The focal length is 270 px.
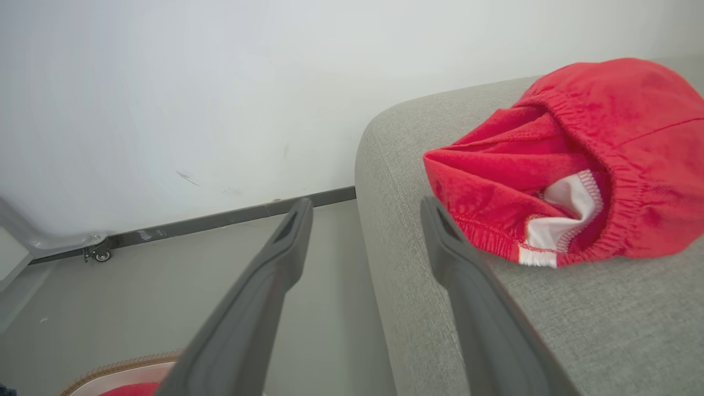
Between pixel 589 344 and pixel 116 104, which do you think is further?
pixel 116 104

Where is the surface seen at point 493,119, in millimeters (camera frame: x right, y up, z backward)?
(108, 59, -204)

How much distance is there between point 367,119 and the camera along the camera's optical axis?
691 millimetres

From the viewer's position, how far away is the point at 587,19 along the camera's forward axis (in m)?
0.607

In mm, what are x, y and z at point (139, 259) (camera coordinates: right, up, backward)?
(-594, -177, -755)

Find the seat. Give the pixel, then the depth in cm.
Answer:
(550, 318), 14.9 cm

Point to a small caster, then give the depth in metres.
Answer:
[102, 253], 0.762 metres

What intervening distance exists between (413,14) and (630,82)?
1.625 ft

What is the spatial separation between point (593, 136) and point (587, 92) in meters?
0.036

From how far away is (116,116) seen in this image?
59.7 centimetres

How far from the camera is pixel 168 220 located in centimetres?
79.2

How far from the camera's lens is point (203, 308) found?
605 mm

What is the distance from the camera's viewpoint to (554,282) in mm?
159

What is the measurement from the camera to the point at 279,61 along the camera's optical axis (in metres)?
0.579

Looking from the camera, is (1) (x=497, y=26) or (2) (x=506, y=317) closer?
(2) (x=506, y=317)

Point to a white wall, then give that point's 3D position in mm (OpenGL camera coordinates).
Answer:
[219,83], at (-285, 248, -588)

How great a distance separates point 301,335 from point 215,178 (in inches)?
18.28

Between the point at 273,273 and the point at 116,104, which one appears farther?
the point at 116,104

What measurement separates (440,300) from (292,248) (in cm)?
14.4

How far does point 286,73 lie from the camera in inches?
23.53
